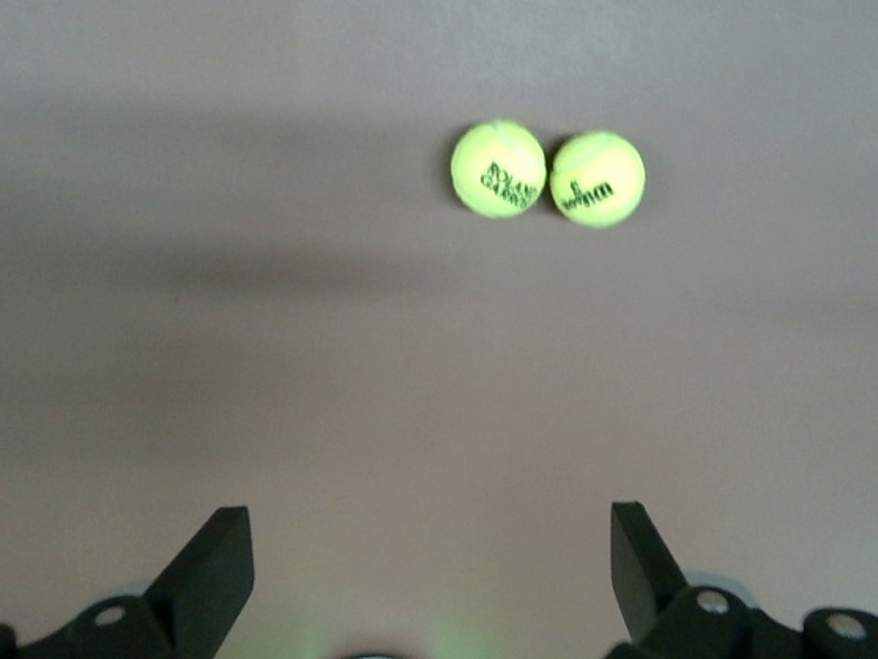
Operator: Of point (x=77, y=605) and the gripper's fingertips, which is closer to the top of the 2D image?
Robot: The gripper's fingertips are nearer the top of the 2D image than point (x=77, y=605).
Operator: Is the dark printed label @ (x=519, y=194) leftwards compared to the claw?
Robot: Nope.
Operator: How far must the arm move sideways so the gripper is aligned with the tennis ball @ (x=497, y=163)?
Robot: Just about 3.0 centimetres to the right.
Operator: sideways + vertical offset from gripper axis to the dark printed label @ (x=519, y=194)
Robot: Go 4.6 centimetres to the right and 9.6 centimetres up.
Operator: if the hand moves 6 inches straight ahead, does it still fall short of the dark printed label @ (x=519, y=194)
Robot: Yep.
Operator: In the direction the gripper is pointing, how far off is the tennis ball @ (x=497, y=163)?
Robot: 25.8 centimetres or so.
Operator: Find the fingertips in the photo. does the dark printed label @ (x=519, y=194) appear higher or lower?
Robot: In the photo, the dark printed label @ (x=519, y=194) appears higher than the fingertips.
